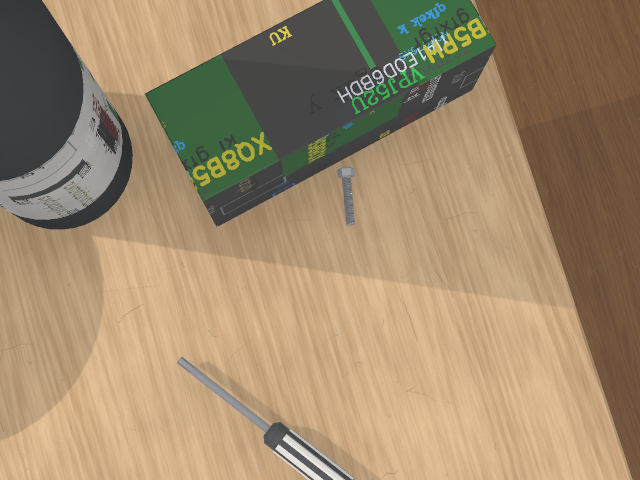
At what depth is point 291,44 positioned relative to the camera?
613 mm

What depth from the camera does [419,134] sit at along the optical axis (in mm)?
703

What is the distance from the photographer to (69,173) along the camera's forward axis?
0.58 metres

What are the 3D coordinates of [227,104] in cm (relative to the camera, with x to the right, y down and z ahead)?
(-4.9, -7.2, 60.8)

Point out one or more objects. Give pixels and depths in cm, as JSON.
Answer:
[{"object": "box", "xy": [316, 93], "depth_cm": 61.0}]

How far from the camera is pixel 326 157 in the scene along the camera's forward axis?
666mm

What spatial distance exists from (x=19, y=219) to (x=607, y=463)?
1.247 ft

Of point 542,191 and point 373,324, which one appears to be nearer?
point 373,324

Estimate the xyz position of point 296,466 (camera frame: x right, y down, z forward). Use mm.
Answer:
(-14, 131, 663)

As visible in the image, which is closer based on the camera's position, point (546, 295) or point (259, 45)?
point (259, 45)

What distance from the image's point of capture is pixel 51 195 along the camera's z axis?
596 millimetres

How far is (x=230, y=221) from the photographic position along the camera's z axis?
69.5cm

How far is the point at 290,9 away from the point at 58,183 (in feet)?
0.68

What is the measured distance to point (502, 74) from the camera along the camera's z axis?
149.8 centimetres

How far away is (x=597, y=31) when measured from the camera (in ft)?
4.95

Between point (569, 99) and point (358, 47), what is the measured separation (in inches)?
36.83

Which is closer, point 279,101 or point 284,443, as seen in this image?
point 279,101

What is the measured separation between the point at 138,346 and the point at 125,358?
0.41 inches
